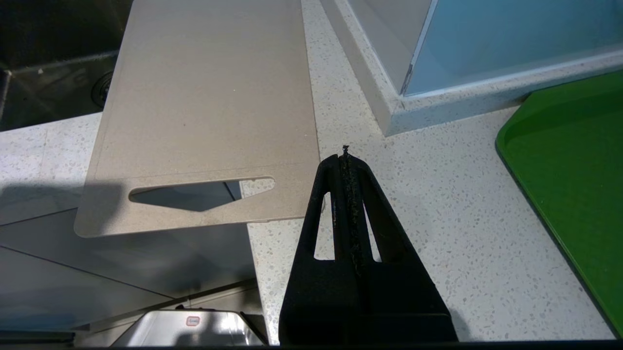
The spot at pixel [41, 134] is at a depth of 36.0cm.
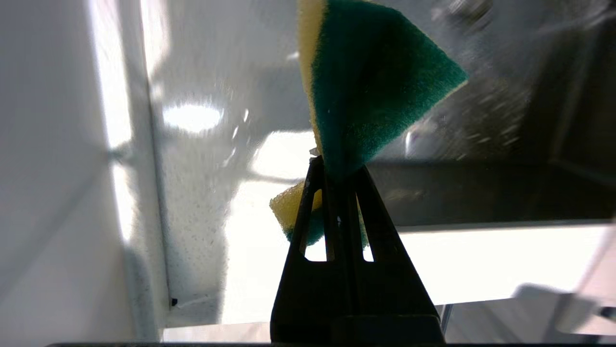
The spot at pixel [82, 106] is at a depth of 19.0cm.
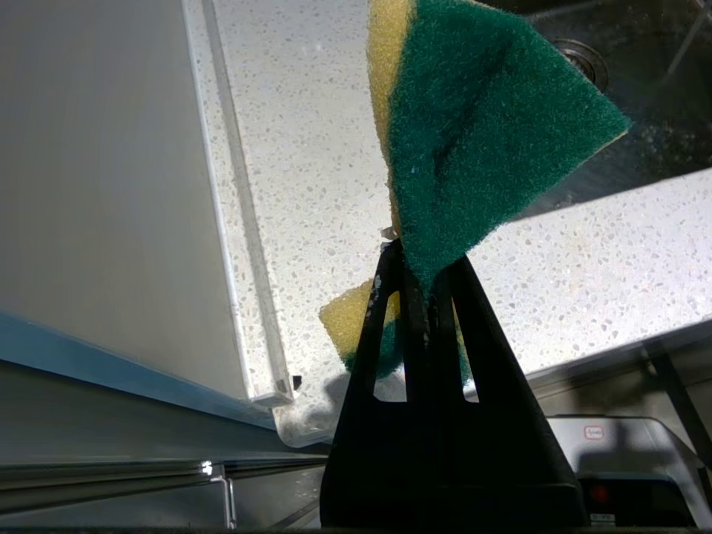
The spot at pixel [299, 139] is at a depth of 37.4cm.
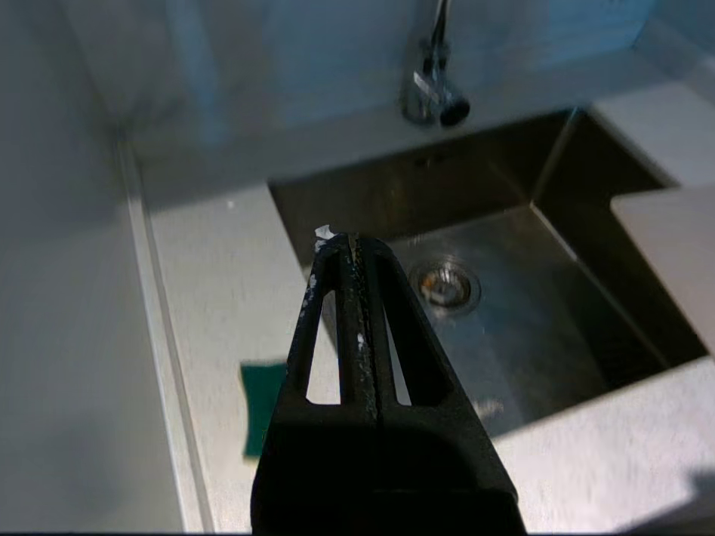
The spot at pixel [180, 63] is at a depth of 61.3cm.
